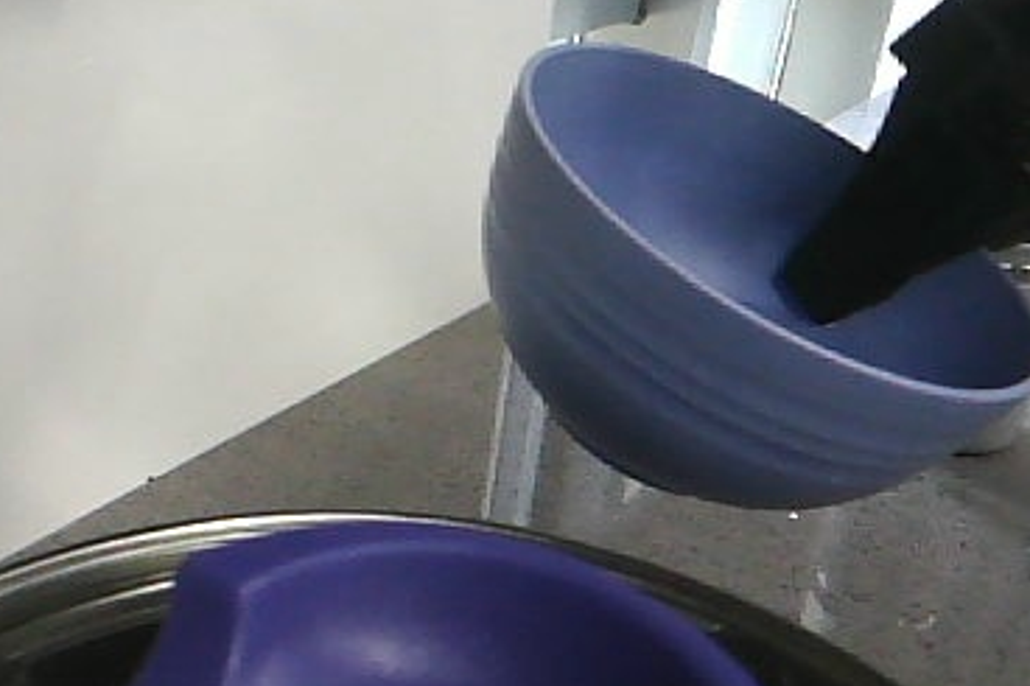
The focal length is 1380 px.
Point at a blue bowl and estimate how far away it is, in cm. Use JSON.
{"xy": [653, 191], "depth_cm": 39.9}
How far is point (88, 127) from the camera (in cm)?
54.1
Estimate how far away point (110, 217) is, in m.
0.57
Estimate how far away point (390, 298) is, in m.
0.78
